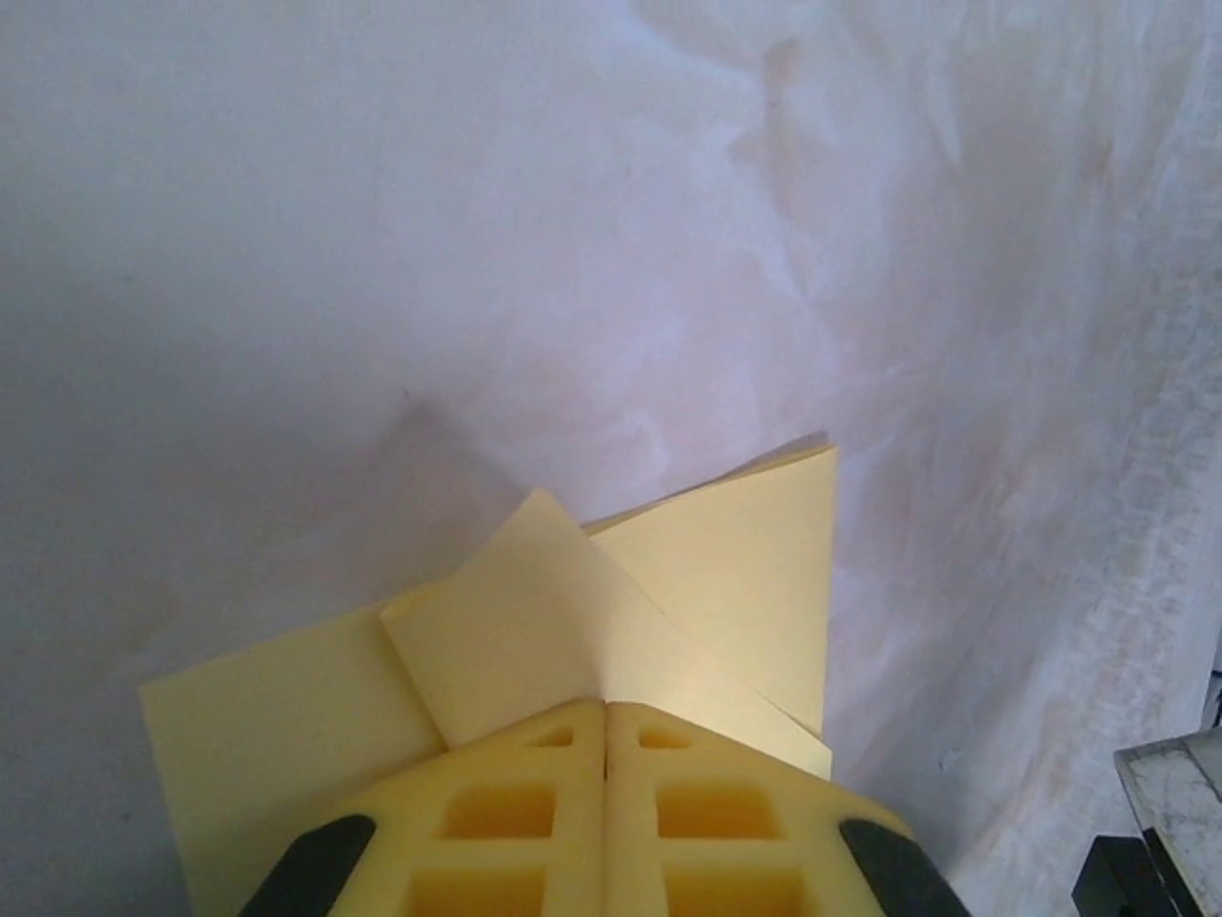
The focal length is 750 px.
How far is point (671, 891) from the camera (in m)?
0.06
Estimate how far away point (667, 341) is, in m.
0.09
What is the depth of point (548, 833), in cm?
7.3
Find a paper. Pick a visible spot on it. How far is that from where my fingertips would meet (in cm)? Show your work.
Where the fingertips would meet: pixel (604, 739), depth ≈ 9.4 cm
Paper: pixel (270, 730), depth ≈ 6.6 cm
Forward = object depth - fingertip depth = 6.6 - 9.4 = -2.8 cm
Right of the fingertips ≈ -3.0 cm
Down from the fingertips ≈ -1.1 cm
Distance = sqrt(forward^2 + right^2 + down^2) = sqrt((-2.8)^2 + (-3.0)^2 + (-1.1)^2) = 4.2 cm
